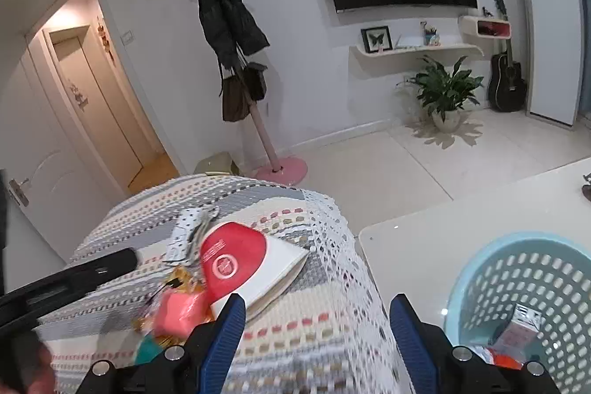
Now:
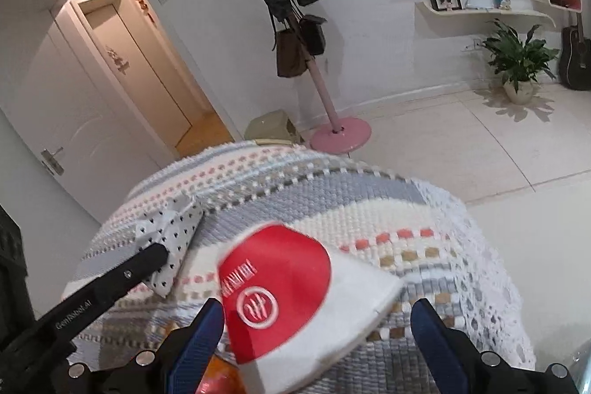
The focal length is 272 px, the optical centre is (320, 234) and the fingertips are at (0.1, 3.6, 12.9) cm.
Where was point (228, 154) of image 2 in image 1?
[187, 182]
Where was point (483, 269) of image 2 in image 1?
[331, 226]
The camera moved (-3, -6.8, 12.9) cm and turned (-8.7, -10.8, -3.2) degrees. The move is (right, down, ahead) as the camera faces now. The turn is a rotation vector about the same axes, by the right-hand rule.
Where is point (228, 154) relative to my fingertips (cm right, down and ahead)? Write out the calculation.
In image 1: (187, 182)
Lens distortion: too large to triangulate
Estimated depth ≈ 28.7 cm
Right of the camera ≈ -10.4 cm
Down from the camera ≈ -9.1 cm
From the fingertips = (right, down, depth) - fingertips = (-10.4, -9.1, 28.7) - (0.1, 3.6, 12.9) = (-10.5, -12.7, 15.8) cm
Would the fingertips close on that exact spot? no
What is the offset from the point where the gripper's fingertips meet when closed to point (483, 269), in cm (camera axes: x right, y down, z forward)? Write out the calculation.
In image 1: (331, 226)
Lens distortion: too large to triangulate
Estimated depth ≈ 13.5 cm
Right of the camera ≈ 9.4 cm
Down from the camera ≈ 2.0 cm
From the fingertips = (right, down, depth) - fingertips = (9.4, 2.0, 13.5) - (0.1, 3.6, 12.9) = (9.3, -1.6, 0.6) cm
Would the fingertips close on that exact spot? no
